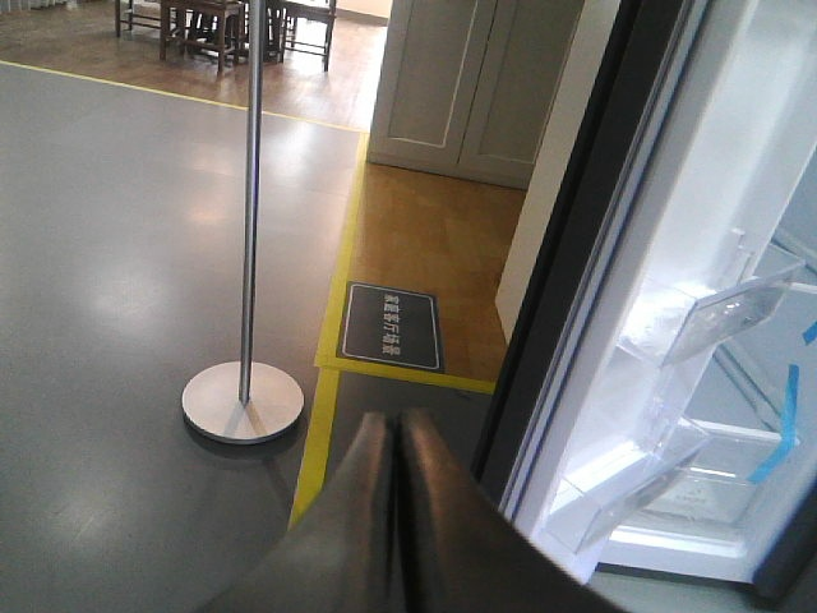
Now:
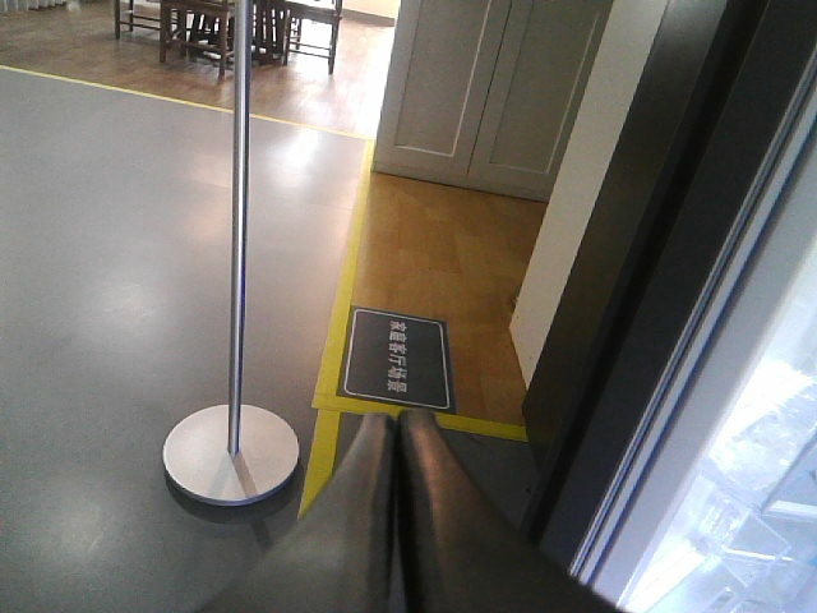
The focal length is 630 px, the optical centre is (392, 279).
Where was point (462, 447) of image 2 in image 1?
[451, 402]
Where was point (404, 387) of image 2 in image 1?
[397, 351]
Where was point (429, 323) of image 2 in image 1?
[420, 297]
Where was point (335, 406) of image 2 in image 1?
[334, 365]
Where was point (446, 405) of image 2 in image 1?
[435, 366]
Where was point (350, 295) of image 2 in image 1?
[347, 272]
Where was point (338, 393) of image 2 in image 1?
[338, 355]
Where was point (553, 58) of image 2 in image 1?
[537, 53]
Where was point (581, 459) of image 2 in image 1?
[533, 341]
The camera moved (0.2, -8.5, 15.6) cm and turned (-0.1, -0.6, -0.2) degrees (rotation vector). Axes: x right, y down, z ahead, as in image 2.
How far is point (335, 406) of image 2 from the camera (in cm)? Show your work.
Match in image 1: (334, 365)
Lens distortion: small
With the camera's turn undone = (334, 365) rotated by (0.1, 0.6, 0.2) degrees = (340, 364)
Shift in y = 364 - 406 = -42 px
Pixels from centre = 364 - 279 = 85 px
Depth = (focal length * move down - pixels from centre * move ahead) / shift = (630 * (-8.5) - 85 * 15.6) / (-42) = (-5355 - 1326) / (-42) = -6681 / (-42) = 159.1 cm
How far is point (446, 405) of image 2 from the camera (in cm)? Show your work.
Match in image 1: (435, 366)
Lens distortion: small
With the camera's turn undone = (435, 366) rotated by (0.1, 0.6, 0.2) degrees = (441, 365)
Shift in y = 365 - 405 = -40 px
Pixels from centre = 365 - 279 = 86 px
Depth = (focal length * move down - pixels from centre * move ahead) / shift = (630 * (-8.5) - 86 * 15.6) / (-40) = (-5355 - 1341.6) / (-40) = -6696.6 / (-40) = 167.4 cm
